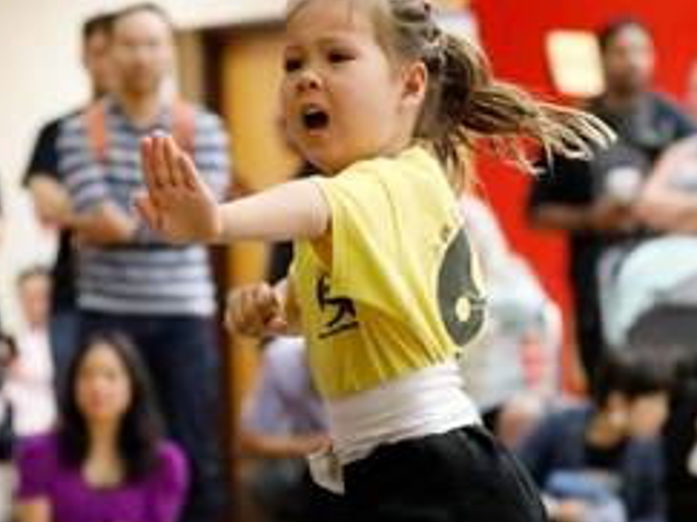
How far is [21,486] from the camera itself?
1264 centimetres

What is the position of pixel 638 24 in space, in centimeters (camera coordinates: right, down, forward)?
(96, -79, 1504)

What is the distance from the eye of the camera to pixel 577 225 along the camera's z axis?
14.9m

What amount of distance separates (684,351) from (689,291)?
0.19 meters

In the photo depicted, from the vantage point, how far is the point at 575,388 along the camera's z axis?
17.5 meters

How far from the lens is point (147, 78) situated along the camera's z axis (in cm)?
1263

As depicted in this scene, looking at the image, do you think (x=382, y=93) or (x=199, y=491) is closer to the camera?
(x=382, y=93)

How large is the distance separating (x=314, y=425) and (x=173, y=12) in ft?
26.0

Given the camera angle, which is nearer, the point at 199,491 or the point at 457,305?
the point at 457,305

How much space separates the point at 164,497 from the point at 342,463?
7.49 metres

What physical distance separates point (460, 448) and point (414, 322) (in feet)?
0.51

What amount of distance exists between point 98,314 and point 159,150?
27.9ft

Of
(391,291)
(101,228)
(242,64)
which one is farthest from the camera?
(242,64)

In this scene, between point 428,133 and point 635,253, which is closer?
point 428,133

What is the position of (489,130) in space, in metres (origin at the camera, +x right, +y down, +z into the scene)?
(0.16, -0.15, 5.25)

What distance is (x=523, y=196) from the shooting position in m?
17.7

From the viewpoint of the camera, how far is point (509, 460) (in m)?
4.98

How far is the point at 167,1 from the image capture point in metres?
21.3

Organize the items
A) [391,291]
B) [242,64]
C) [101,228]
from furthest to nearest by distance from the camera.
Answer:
[242,64], [101,228], [391,291]

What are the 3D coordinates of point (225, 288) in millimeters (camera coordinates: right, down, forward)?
(-546, 120, 19958)

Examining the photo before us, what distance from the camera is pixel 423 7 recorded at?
5062 millimetres

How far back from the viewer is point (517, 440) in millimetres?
13867

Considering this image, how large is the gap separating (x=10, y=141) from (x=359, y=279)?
18172 mm
